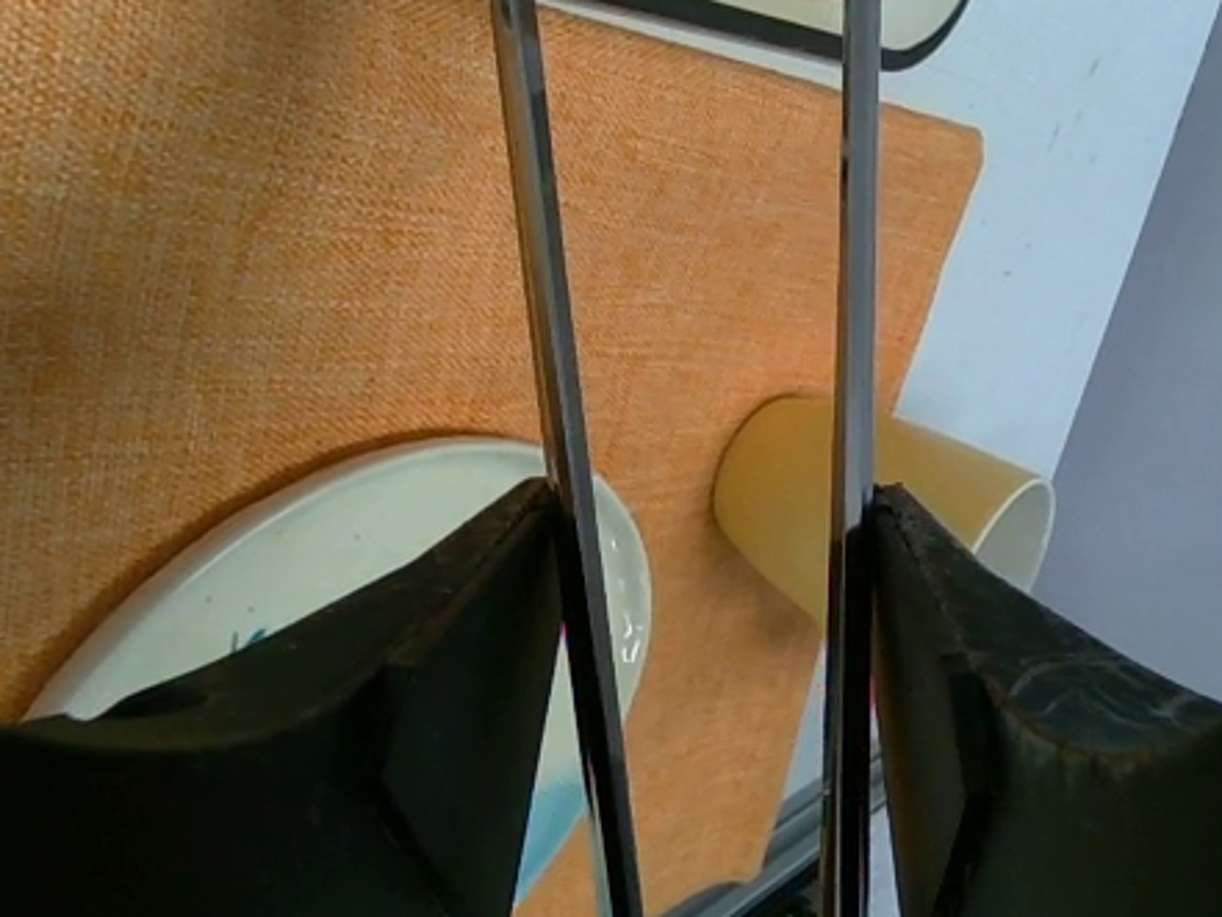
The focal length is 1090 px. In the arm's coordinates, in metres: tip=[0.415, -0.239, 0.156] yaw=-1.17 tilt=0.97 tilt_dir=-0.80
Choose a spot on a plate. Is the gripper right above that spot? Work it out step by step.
Plate: at (358, 519)
Going straight down, the gripper lands at: (221, 263)
Gap right in the image ≈ 0.013 m
Gap up in the image ≈ -0.073 m
Image right, in the arm's axes = (cos(yaw), sin(yaw)) = (cos(-1.17), sin(-1.17)) = (0.390, -0.921)
Image up, in the arm's axes = (-sin(yaw), cos(yaw)) = (0.921, 0.390)
Move = gap right × image right + gap up × image up = 0.013 × (0.390, -0.921) + (-0.073) × (0.921, 0.390) = (-0.062, -0.040) m
Goal = tip + move = (0.415, -0.239) + (-0.062, -0.040) = (0.353, -0.279) m
Length of the move = √((-0.062)² + (-0.040)²) = 0.074 m
Lined up (within 0.02 m)? 0.074 ≥ 0.02, so no
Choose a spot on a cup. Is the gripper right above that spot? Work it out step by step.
Cup: at (768, 491)
Going straight down, the gripper lands at: (221, 263)
Gap right in the image ≈ 0.152 m
Gap up in the image ≈ -0.144 m
Image right, in the arm's axes = (cos(yaw), sin(yaw)) = (cos(-1.17), sin(-1.17)) = (0.390, -0.921)
Image up, in the arm's axes = (-sin(yaw), cos(yaw)) = (0.921, 0.390)
Move = gap right × image right + gap up × image up = 0.152 × (0.390, -0.921) + (-0.144) × (0.921, 0.390) = (-0.073, -0.196) m
Goal = tip + move = (0.415, -0.239) + (-0.073, -0.196) = (0.342, -0.435) m
Length of the move = √((-0.073)² + (-0.196)²) = 0.209 m
Lined up (within 0.02 m)? 0.209 ≥ 0.02, so no
